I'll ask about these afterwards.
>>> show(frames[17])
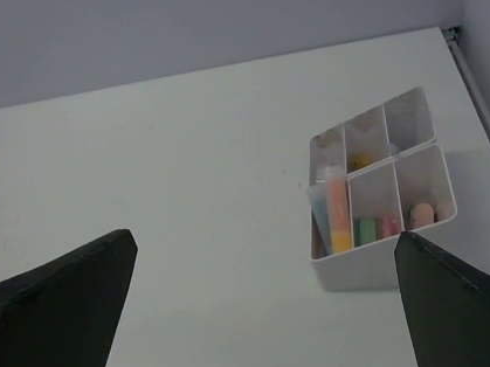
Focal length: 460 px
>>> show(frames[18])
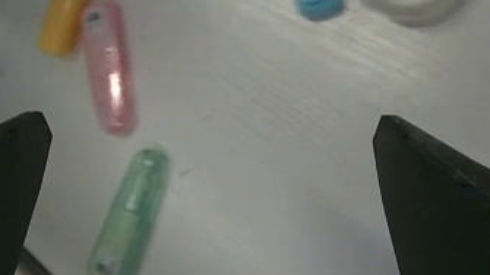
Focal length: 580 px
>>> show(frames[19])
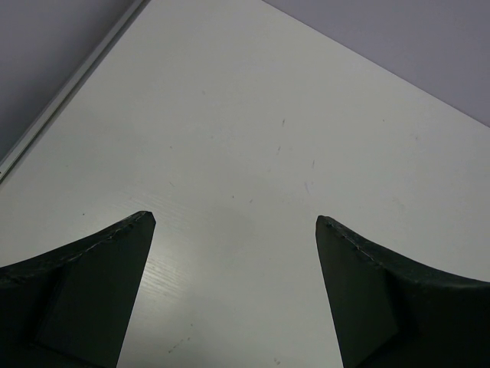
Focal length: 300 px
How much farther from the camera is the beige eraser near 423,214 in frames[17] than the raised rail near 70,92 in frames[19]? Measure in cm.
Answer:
7.7
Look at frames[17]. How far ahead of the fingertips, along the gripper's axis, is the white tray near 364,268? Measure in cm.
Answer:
16.3
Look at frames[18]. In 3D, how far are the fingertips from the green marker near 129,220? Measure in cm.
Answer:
21.1
